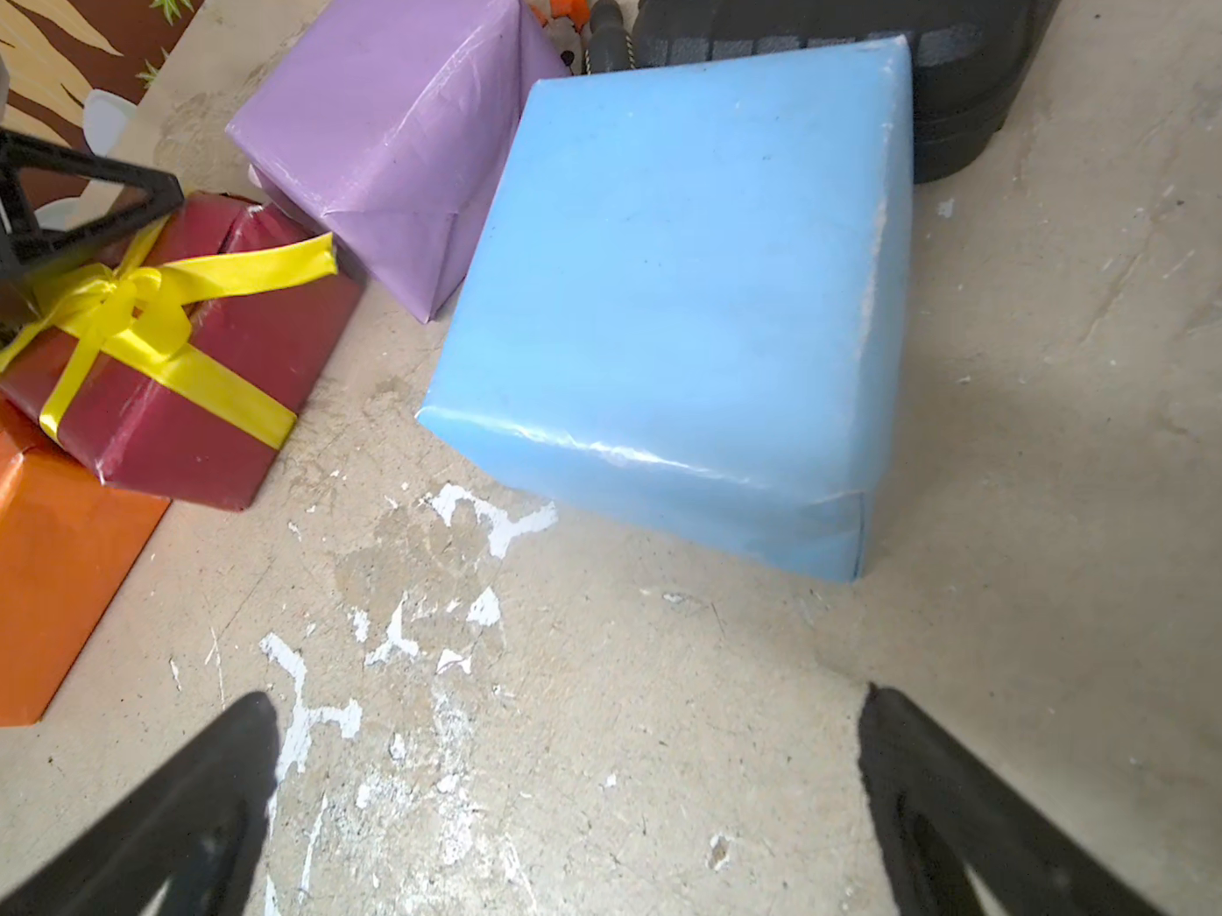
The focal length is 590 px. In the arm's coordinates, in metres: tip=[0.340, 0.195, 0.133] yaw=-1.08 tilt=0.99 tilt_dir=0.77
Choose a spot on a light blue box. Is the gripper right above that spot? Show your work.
Light blue box: at (666, 377)
Where the gripper would land: (712, 717)
Error right in the image ≈ 0.011 m, after correcting for the viewing angle (in raw pixels, the point is left of the landing spot)
Error up in the image ≈ 0.077 m
Image right, in the arm's axes = (cos(yaw), sin(yaw)) = (cos(-1.08), sin(-1.08)) = (0.471, -0.882)
Image up, in the arm's axes = (-sin(yaw), cos(yaw)) = (0.882, 0.471)
Move = error right × image right + error up × image up = 0.011 × (0.471, -0.882) + 0.077 × (0.882, 0.471) = (0.073, 0.027) m
Goal = tip + move = (0.340, 0.195) + (0.073, 0.027) = (0.413, 0.222) m
Distance to move = √(0.073² + 0.027²) = 0.078 m
Lined up (within 0.02 m)? 0.078 ≥ 0.02, so no
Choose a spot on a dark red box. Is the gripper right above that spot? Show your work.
Dark red box: at (151, 443)
Where the gripper would land: (712, 717)
Error right in the image ≈ -0.230 m
Error up in the image ≈ 0.102 m
Image right, in the arm's axes = (cos(yaw), sin(yaw)) = (cos(-1.08), sin(-1.08)) = (0.471, -0.882)
Image up, in the arm's axes = (-sin(yaw), cos(yaw)) = (0.882, 0.471)
Move = error right × image right + error up × image up = -0.230 × (0.471, -0.882) + 0.102 × (0.882, 0.471) = (-0.018, 0.251) m
Goal = tip + move = (0.340, 0.195) + (-0.018, 0.251) = (0.322, 0.446) m
Distance to move = √((-0.018)² + 0.251²) = 0.252 m
Lined up (within 0.02 m)? 0.252 ≥ 0.02, so no
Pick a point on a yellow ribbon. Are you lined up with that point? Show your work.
Yellow ribbon: at (116, 308)
Where the gripper would land: (712, 717)
Error right in the image ≈ -0.231 m
Error up in the image ≈ 0.151 m
Image right, in the arm's axes = (cos(yaw), sin(yaw)) = (cos(-1.08), sin(-1.08)) = (0.471, -0.882)
Image up, in the arm's axes = (-sin(yaw), cos(yaw)) = (0.882, 0.471)
Move = error right × image right + error up × image up = -0.231 × (0.471, -0.882) + 0.151 × (0.882, 0.471) = (0.024, 0.275) m
Goal = tip + move = (0.340, 0.195) + (0.024, 0.275) = (0.364, 0.470) m
Distance to move = √(0.024² + 0.275²) = 0.276 m
Lined up (within 0.02 m)? 0.276 ≥ 0.02, so no
